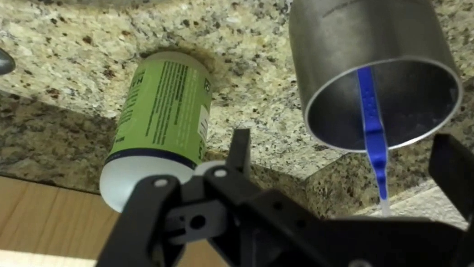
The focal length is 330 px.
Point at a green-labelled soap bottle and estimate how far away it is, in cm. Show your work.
Position in the image: (164, 108)
Edges: (117, 121), (205, 150)
Size in pixels = √((205 − 117)² + (150 − 121)²) = 93 px
Physical size ≈ 6.5 cm
Depth = focal length × physical size / size in pixels = 330 × 6.5 / 93 = 23.1 cm
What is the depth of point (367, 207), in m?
0.370
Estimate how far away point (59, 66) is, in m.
0.295
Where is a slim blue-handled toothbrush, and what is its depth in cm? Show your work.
Position in the image: (375, 137)
Edges: (364, 142), (386, 138)
Size in pixels = √((386 − 364)² + (142 − 138)²) = 22 px
Physical size ≈ 1.2 cm
Depth = focal length × physical size / size in pixels = 330 × 1.2 / 22 = 18.0 cm
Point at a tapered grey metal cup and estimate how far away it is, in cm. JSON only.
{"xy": [355, 12], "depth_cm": 16.6}
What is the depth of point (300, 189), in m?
0.468
